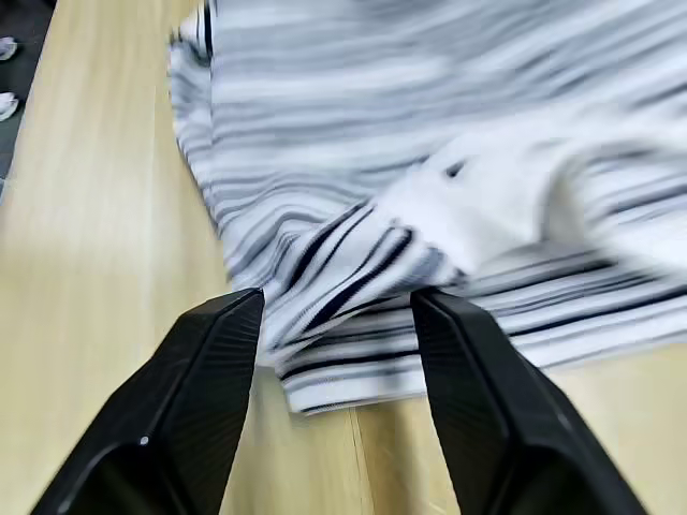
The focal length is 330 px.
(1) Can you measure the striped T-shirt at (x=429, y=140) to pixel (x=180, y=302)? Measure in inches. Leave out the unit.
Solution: 5.0
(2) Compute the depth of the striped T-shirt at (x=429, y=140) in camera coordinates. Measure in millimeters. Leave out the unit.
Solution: 143
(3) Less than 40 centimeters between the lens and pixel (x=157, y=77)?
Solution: yes
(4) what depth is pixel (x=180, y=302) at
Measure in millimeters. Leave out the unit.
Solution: 138
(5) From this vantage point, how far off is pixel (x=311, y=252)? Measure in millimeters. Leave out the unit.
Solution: 112
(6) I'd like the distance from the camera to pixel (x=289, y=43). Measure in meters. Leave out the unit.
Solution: 0.179
